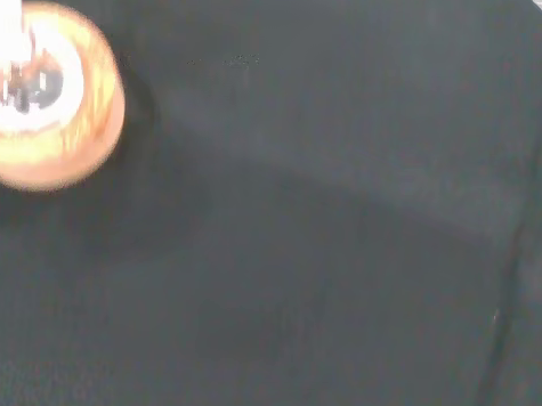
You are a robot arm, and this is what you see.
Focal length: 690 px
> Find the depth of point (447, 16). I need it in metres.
approx. 0.392 metres
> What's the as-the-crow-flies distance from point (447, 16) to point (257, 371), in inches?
approx. 8.7 inches
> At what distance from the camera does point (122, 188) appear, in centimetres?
approx. 34.7 centimetres
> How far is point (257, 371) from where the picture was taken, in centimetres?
approx. 32.3 centimetres
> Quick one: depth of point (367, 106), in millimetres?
approx. 371 millimetres
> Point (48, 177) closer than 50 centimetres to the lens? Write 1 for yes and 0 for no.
1
